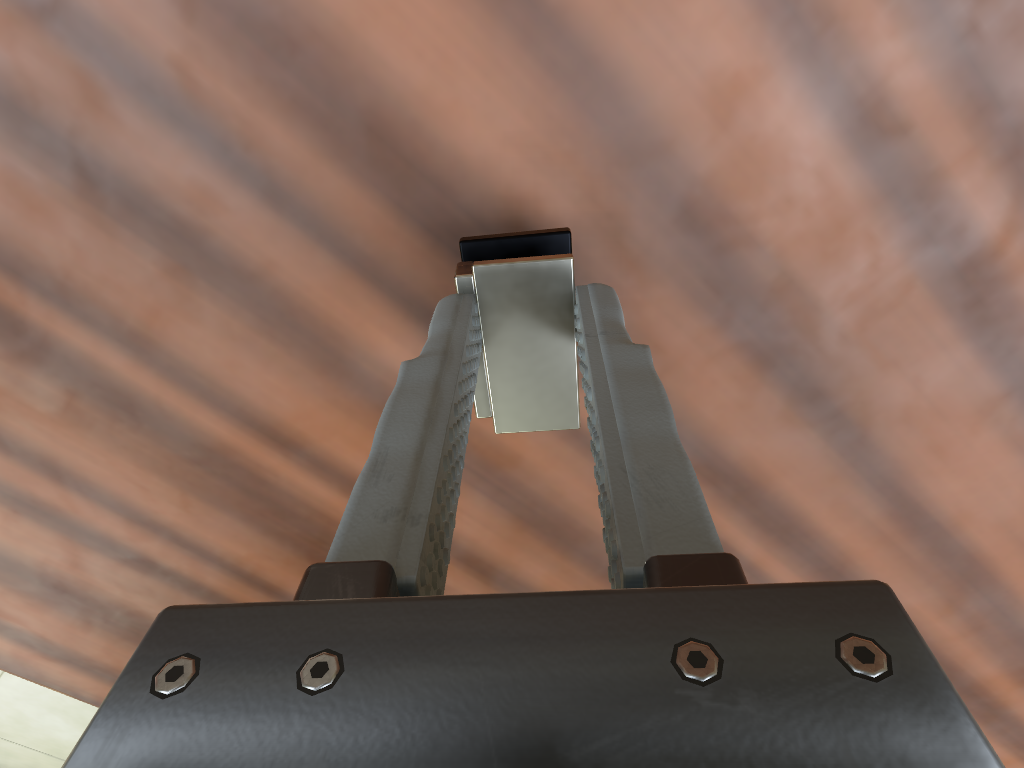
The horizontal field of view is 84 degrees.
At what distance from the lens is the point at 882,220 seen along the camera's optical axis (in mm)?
190

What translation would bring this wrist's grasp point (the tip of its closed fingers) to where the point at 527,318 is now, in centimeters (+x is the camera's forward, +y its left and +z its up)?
(-0.3, 0.0, -0.1)

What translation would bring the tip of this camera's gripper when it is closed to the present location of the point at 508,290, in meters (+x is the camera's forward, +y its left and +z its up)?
(-0.007, 0.005, 0.006)

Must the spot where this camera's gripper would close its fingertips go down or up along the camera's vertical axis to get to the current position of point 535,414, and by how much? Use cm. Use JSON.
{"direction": "down", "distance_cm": 3.0}

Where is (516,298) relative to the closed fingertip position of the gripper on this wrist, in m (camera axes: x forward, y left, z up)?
(-0.006, 0.003, 0.004)

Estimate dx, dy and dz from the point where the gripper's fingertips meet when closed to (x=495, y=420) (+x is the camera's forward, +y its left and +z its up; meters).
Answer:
(0.017, 0.010, -0.032)

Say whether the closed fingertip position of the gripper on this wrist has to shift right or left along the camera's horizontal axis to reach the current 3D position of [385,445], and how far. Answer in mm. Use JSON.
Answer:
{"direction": "left", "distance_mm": 28}

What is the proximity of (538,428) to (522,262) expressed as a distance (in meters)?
0.06

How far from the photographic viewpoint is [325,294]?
0.21 m

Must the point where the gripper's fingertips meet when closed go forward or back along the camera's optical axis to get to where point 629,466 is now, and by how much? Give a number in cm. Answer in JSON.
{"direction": "back", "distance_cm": 7.4}

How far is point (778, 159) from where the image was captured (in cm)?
18.1

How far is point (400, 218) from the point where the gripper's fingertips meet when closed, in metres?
0.06

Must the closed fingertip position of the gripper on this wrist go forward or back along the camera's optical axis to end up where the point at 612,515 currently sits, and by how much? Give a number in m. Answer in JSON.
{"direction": "back", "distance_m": 0.079}

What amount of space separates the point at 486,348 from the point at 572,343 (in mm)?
25

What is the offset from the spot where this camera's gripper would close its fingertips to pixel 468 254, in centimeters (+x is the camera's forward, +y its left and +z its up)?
(0.7, 1.8, 1.9)

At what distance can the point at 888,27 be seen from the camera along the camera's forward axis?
162 millimetres

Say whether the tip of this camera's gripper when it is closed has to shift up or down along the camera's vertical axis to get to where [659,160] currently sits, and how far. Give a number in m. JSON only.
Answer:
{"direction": "up", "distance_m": 0.051}

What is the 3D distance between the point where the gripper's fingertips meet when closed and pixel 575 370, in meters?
0.02

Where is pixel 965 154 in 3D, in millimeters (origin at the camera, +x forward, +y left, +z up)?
(179, -141, 72)

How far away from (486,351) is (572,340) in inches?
1.01
